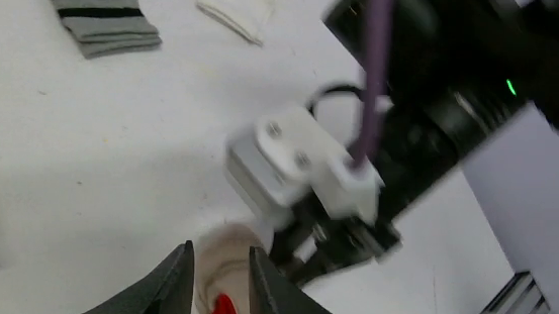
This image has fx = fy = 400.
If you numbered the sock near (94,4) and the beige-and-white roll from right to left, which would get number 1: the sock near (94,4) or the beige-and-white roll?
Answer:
the beige-and-white roll
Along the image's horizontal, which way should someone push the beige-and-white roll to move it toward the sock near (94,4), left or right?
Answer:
left
